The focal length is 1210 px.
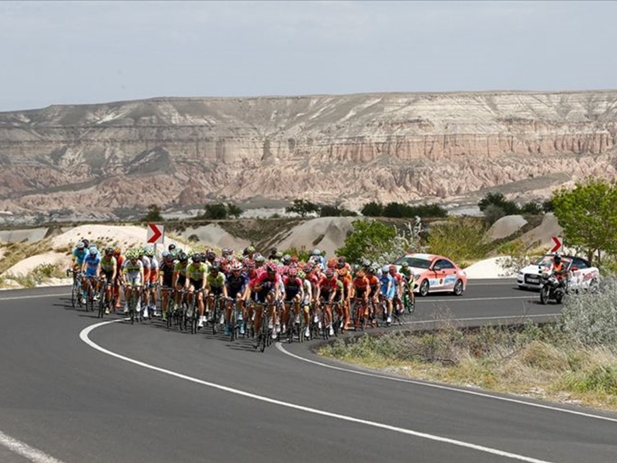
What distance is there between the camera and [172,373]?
17.6 metres

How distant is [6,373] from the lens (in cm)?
1673

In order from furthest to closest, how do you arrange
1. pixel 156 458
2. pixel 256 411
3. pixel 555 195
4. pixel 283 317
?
pixel 555 195, pixel 283 317, pixel 256 411, pixel 156 458

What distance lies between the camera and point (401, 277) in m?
31.8

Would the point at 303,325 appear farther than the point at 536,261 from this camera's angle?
No

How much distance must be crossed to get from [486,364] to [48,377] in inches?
328

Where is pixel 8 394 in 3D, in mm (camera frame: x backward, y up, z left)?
(-14423, -1945, 3574)

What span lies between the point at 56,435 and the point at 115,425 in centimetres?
83

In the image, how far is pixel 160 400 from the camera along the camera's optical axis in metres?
14.4

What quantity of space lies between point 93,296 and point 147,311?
2.93 meters

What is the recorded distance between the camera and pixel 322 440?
11.8 meters

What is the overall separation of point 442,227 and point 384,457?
191 feet

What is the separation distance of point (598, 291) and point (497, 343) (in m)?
2.57

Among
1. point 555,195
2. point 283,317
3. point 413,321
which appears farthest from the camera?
point 555,195

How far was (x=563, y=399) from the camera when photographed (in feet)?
55.6

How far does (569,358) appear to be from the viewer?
21984mm

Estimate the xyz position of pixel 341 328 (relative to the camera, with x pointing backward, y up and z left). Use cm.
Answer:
(-2872, -232, -79)

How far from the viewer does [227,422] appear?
12798 mm

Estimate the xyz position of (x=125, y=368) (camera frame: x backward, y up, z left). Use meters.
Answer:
(-17.91, -2.04, 2.72)

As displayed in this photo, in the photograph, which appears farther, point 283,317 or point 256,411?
point 283,317

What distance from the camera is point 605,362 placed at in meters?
19.9

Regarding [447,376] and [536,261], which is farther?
[536,261]

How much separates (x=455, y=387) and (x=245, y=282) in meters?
7.50
